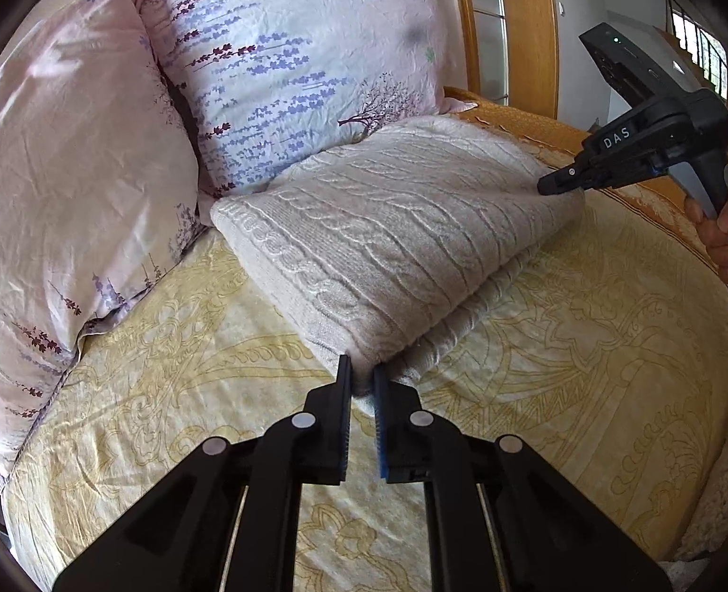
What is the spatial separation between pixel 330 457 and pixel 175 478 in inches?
1.60

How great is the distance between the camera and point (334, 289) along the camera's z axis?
4.81 inches

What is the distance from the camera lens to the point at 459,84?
539 mm

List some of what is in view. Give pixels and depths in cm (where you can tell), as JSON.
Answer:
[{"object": "bed", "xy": [577, 363], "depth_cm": 12.8}, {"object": "floral pillows", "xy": [288, 79], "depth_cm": 23.7}, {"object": "cable-knit sweater", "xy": [402, 240]}]

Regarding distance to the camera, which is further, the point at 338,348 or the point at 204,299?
the point at 204,299

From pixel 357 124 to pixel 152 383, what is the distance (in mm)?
350

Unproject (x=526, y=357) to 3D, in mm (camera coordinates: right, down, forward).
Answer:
(89, 34, 140)

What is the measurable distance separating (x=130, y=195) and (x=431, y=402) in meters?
0.282

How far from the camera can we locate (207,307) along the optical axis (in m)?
0.209

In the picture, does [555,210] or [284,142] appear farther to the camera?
[284,142]

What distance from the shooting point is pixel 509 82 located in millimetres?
1147

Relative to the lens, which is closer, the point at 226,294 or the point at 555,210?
the point at 555,210

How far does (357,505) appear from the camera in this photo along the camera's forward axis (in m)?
0.106

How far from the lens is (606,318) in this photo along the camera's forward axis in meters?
0.140

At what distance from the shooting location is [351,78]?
26.7cm

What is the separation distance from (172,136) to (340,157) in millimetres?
174

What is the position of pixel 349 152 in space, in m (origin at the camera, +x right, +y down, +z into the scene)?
(-0.014, -0.138, 0.257)

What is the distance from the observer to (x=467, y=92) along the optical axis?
488mm
